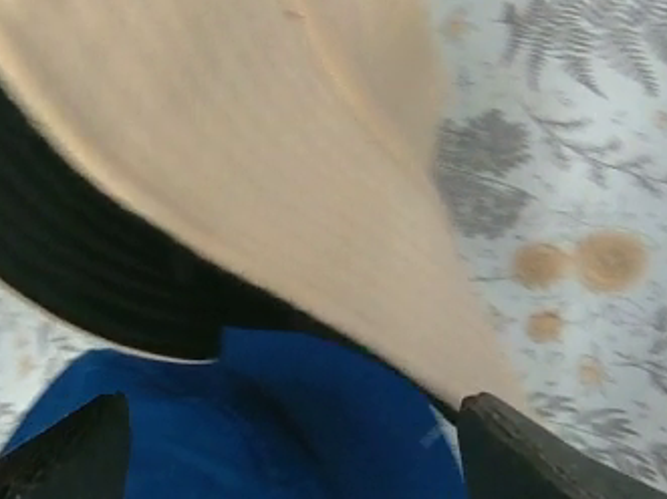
Q: Report the depth value at pixel (549, 115). Reply in plain English.
A: Pixel (549, 115) is at a depth of 52.5 cm.
Q: What's the distance to pixel (605, 133) from the camera position? Reply in plain English.
A: Relative to the camera, pixel (605, 133) sits at a depth of 50.9 cm.
Q: Which one is more distant from the lens: pixel (627, 441) or pixel (85, 477)? Reply in plain English.
A: Measured from the camera, the farther of pixel (627, 441) and pixel (85, 477) is pixel (627, 441).
Q: What depth would a depth sensor at the camera report for pixel (3, 234)? Reply in plain English.
A: The estimated depth of pixel (3, 234) from the camera is 19.6 cm.
Q: For this image, determine the depth of pixel (655, 463). Reply in plain English.
A: The range from the camera to pixel (655, 463) is 44.0 cm.
Q: Compute the depth of pixel (166, 493) in camera coordinates. Reply in plain English.
A: The camera is separated from pixel (166, 493) by 26.9 cm.
